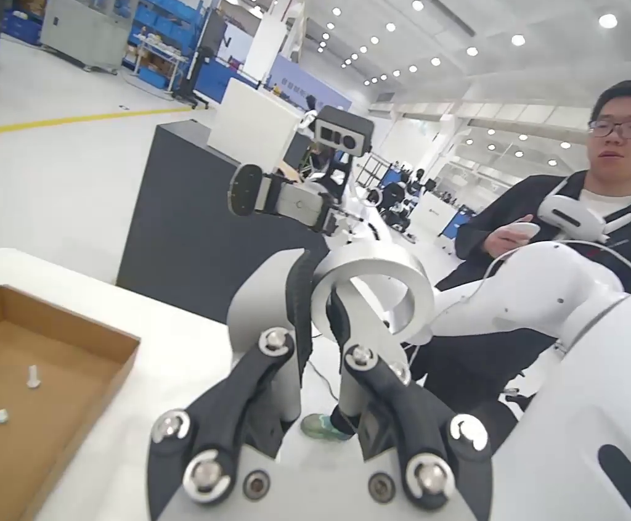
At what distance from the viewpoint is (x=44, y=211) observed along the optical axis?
1.782 metres

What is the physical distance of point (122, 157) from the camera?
290.9 cm

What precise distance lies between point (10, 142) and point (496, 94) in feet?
27.882

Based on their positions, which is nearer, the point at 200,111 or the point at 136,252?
the point at 136,252

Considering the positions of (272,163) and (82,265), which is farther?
(82,265)

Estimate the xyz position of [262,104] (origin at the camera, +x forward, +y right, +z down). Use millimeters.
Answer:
(1039, -183, -536)

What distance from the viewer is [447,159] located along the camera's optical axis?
7258 millimetres

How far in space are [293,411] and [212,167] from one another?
42.93 inches

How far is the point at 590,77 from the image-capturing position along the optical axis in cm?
520.4

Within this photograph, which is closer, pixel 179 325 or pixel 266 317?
pixel 266 317

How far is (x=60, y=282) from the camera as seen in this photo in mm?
539

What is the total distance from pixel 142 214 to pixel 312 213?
1007mm

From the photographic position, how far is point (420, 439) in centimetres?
6.4

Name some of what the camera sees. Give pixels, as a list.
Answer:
- broad silver metal ring (365, 261)

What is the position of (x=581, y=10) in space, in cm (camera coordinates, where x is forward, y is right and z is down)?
(415.7, 405.1, -384.8)

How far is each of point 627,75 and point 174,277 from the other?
765.9 cm

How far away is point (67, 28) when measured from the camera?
4.286 meters

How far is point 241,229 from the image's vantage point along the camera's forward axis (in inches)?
45.61
